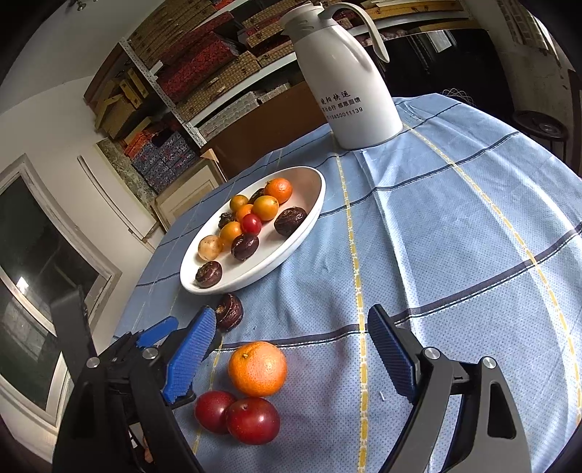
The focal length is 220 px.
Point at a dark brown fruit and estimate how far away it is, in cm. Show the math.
Position in the image: (290, 219)
Edges: (278, 233), (300, 207)
Size in pixels = √((300 − 278)² + (233 − 207)²) = 34 px
True size ≈ 4.1 cm
Depth = focal length × true size ÷ size in pixels = 220 × 4.1 ÷ 34 = 26.5 cm
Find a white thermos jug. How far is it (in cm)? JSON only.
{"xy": [348, 87], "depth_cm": 29.0}
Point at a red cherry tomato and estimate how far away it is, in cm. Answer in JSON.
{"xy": [251, 224], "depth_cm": 31.2}
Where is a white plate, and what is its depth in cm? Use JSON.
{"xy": [308, 183], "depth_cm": 32.7}
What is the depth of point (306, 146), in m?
0.52
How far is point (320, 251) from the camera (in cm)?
24.4
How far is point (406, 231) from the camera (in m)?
0.20
